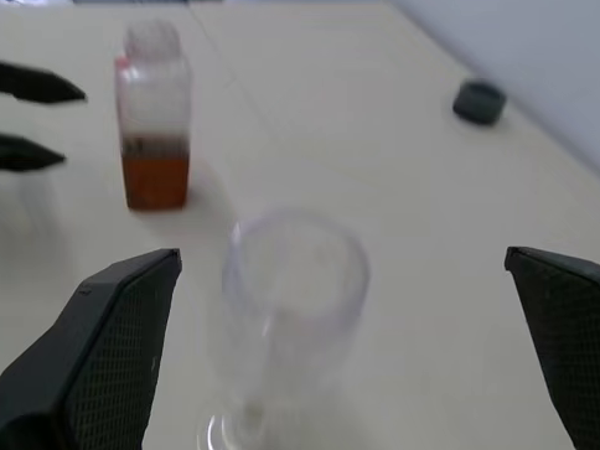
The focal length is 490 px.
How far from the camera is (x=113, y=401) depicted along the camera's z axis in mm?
68

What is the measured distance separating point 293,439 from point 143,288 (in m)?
0.283

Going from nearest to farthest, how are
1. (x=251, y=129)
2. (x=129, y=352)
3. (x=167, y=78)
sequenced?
(x=129, y=352) → (x=167, y=78) → (x=251, y=129)

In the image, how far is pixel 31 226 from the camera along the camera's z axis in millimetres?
401

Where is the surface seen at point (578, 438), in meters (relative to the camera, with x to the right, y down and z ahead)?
(0.045, 0.034, 0.079)

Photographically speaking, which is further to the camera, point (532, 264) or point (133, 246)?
point (133, 246)

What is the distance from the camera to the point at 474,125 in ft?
2.195

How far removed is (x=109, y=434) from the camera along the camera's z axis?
67mm

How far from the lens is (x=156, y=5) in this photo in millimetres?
729

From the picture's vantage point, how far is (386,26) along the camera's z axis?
33.31 inches

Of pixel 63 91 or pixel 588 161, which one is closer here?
pixel 63 91

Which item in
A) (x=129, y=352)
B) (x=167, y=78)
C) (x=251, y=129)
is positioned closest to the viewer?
(x=129, y=352)

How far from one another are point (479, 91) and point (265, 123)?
321 millimetres

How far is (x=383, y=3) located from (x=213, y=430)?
837 millimetres

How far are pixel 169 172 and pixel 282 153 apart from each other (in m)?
0.155

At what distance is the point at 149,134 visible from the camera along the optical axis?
388mm

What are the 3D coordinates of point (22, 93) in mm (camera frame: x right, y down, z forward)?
(-221, -105, 383)

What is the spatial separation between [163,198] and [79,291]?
37.4 cm

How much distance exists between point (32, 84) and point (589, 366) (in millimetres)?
420

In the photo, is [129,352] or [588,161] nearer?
[129,352]

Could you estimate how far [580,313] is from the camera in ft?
0.256

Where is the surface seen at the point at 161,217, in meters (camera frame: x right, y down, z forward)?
(-0.124, -0.007, 0.438)

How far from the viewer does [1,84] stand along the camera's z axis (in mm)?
375
